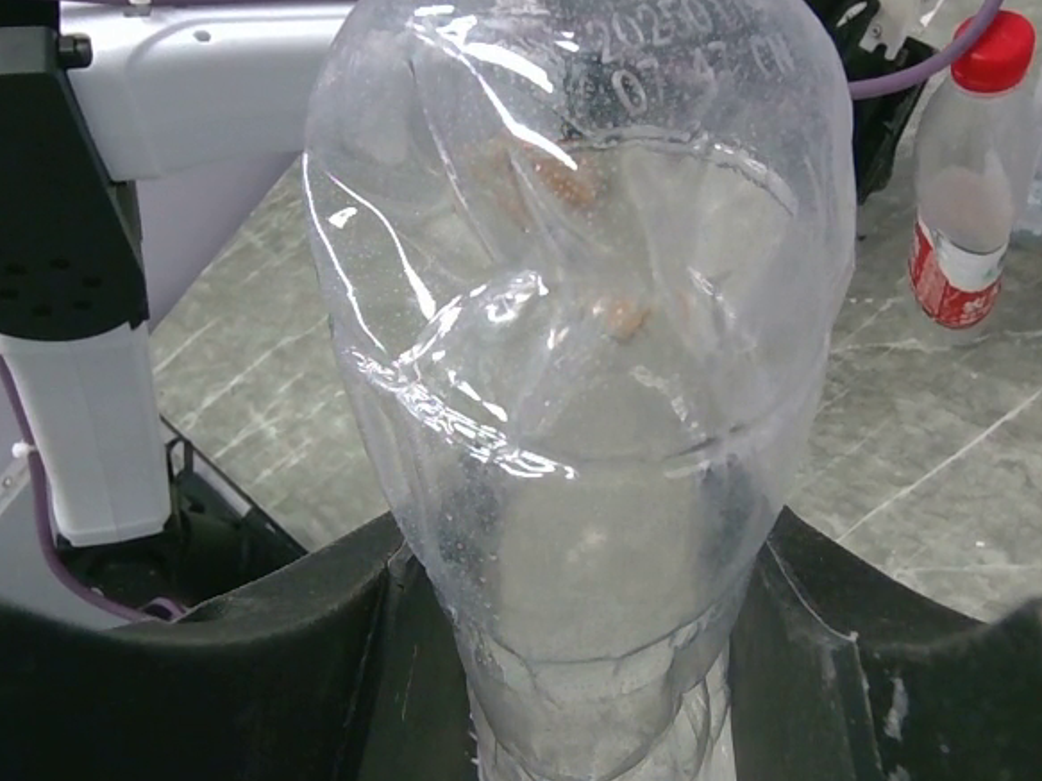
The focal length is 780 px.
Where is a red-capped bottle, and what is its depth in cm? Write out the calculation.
Pixel: (976, 134)
Endpoints: (917, 166), (1029, 176)
Apparent size = √((1029 − 917)² + (176 − 166)²) = 112 px
Physical size ≈ 5.2 cm
Distance from the camera = focal length × physical size / apparent size = 780 × 5.2 / 112 = 36.2 cm
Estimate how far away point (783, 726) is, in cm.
7.6
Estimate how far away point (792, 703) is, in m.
0.072
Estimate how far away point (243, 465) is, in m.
0.642
